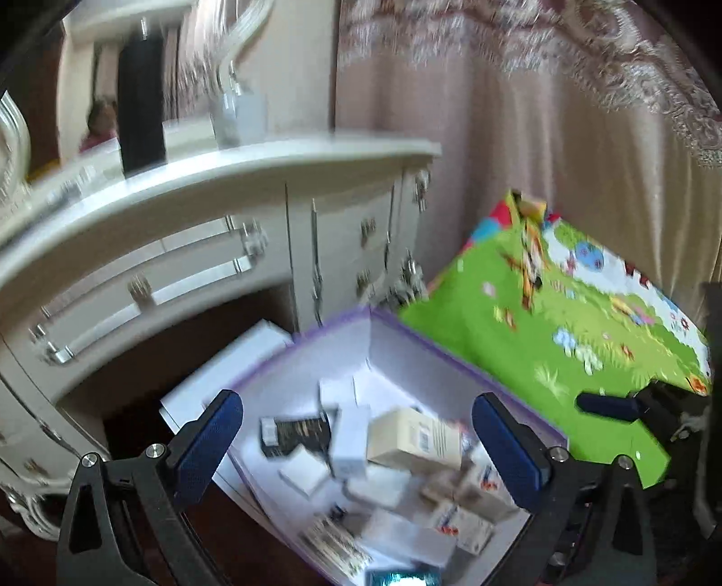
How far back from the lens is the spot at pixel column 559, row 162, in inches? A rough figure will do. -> Depth: 21in.
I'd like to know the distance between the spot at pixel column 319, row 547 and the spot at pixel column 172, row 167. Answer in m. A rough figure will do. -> Somewhere around 0.43m.
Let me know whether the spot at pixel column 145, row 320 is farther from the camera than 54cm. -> Nope
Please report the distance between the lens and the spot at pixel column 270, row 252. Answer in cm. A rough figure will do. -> Looks like 39cm.
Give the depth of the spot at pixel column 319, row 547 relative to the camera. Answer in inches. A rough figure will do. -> Roughly 8in.
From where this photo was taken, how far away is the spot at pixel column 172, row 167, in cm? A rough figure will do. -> 23cm from the camera.
